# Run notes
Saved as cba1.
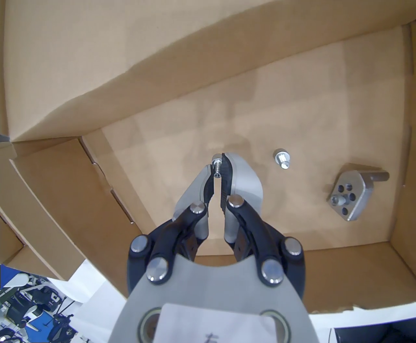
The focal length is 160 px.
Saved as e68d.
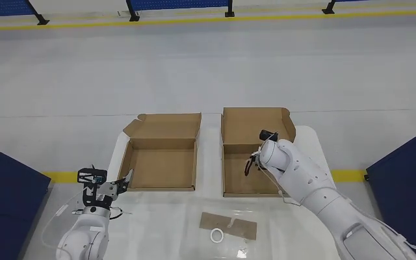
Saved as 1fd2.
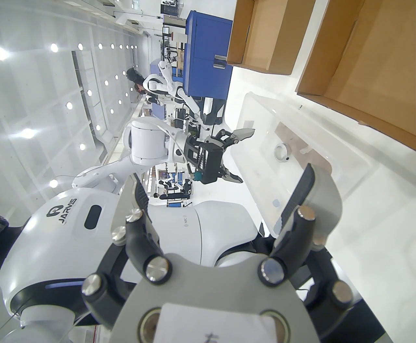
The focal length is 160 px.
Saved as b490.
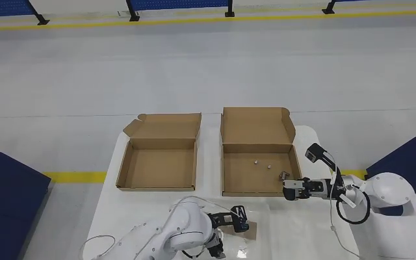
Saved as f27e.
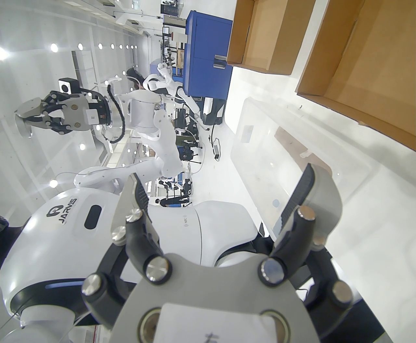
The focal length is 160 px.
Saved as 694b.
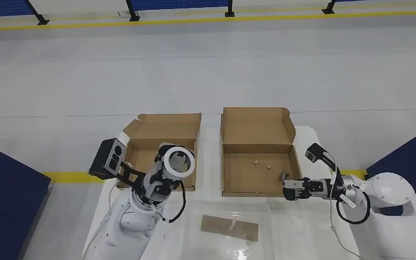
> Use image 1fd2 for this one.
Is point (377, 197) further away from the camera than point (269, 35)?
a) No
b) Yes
a
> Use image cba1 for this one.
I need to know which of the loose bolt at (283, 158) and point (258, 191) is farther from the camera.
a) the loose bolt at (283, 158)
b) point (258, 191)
a
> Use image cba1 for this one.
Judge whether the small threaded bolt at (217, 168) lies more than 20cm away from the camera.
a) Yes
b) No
b
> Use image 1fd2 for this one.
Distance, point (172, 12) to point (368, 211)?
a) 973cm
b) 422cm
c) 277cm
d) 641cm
d
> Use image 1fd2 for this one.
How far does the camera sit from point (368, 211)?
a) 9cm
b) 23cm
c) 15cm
b
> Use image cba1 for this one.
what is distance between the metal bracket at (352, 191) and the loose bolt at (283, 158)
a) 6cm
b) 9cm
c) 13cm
a
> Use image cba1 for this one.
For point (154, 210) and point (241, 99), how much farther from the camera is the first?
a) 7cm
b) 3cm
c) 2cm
a
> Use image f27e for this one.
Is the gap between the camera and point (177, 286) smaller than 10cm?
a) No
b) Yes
b
